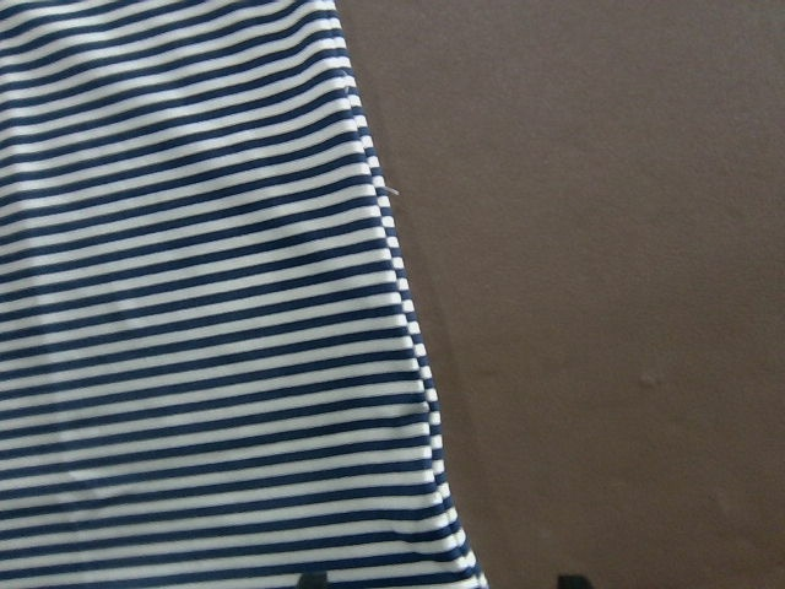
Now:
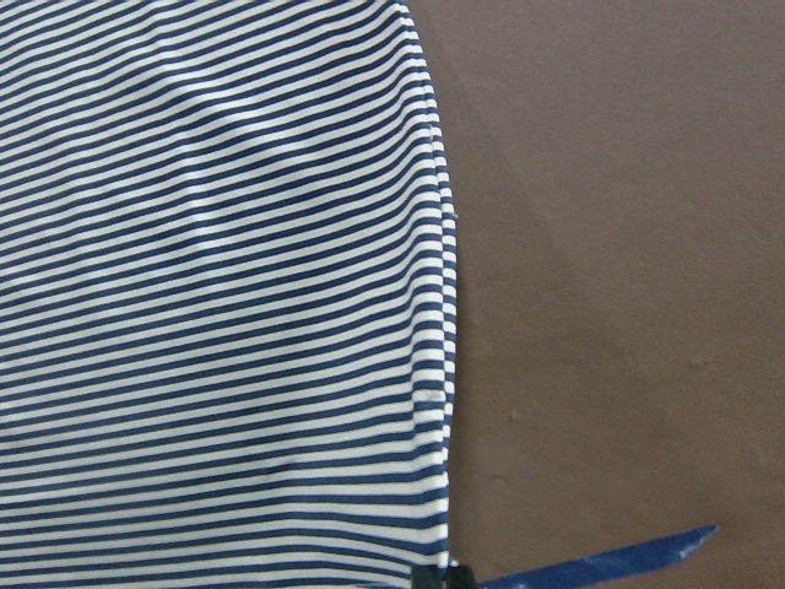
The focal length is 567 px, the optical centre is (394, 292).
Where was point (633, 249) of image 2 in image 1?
[575, 234]
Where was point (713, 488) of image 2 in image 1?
[662, 543]
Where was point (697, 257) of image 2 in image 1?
[653, 246]
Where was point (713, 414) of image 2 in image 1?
[666, 447]
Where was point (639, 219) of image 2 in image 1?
[584, 195]
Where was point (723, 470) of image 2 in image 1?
[675, 519]
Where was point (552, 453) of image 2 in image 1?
[464, 492]
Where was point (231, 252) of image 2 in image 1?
[64, 217]
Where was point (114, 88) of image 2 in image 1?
out of view
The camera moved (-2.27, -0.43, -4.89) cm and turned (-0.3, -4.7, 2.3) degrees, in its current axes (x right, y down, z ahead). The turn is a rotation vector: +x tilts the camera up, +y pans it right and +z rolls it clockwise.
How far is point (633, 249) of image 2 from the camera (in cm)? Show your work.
Same point in image 1: (575, 234)
Lens distortion: small
With the camera's turn undone = (575, 234) rotated by (0.3, 4.7, -2.3) degrees = (625, 221)
Shift in y = 221 − 249 = -28 px
Pixels from centre = 221 − 292 = -71 px
Depth = (focal length × move down − pixels from centre × move ahead) ÷ shift = (567 × (-0.43) − (-71) × (-4.89)) ÷ (-28) = (-243.81 − 347.19) ÷ (-28) = -591 ÷ (-28) = 21.1 cm
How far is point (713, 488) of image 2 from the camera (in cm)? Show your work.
Same point in image 1: (662, 543)
Lens distortion: small
With the camera's turn undone = (662, 543) rotated by (0.3, 4.7, -2.3) degrees = (731, 538)
Shift in y = 538 − 488 = 50 px
Pixels from centre = 538 − 292 = 246 px
Depth = (focal length × move down − pixels from centre × move ahead) ÷ shift = (567 × (-0.43) − 246 × (-4.89)) ÷ 50 = (-243.81 − (-1202.94)) ÷ 50 = 959.13 ÷ 50 = 19.2 cm
